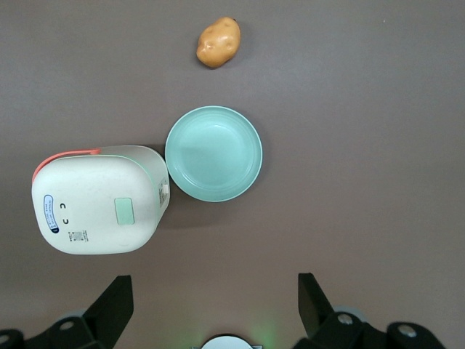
What's the horizontal offset of the small pale green button from the tool tip in this view?
Answer: Left 0.162 m.
Is the gripper going to be short of the small pale green button even after moving 0.1 m in the direction it points?
Answer: Yes.
